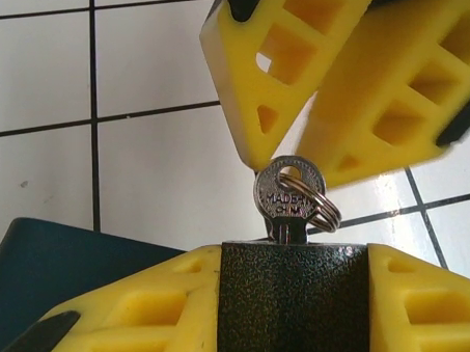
Question: So if I just push forward from here, do I pass within 0.03 m of the key?
Answer: Yes.

Question: How far must the jaws travel forward to reach the level of the key? Tell me briefly.
Answer: Around 0.010 m to go.

Question: Am I, at my fingertips, closer than 0.03 m to the padlock?
Answer: Yes.

